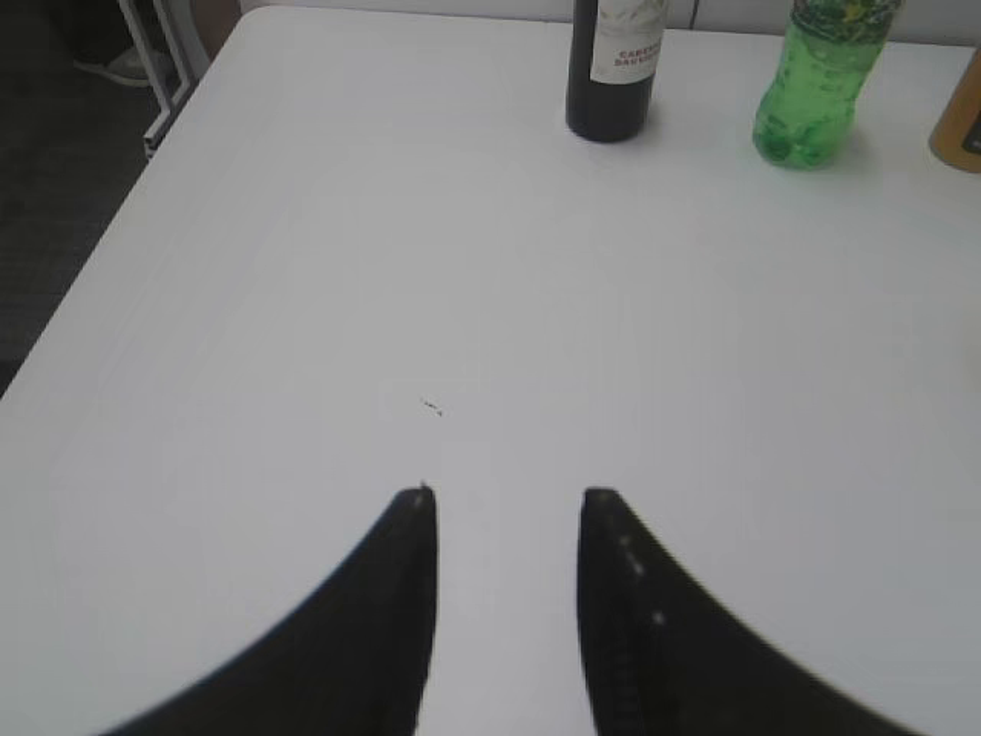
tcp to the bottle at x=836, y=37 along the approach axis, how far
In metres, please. 0.367 m
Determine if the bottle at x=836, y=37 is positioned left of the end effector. no
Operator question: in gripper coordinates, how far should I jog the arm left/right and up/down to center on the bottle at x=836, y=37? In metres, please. right by 0.190 m, then up by 0.086 m
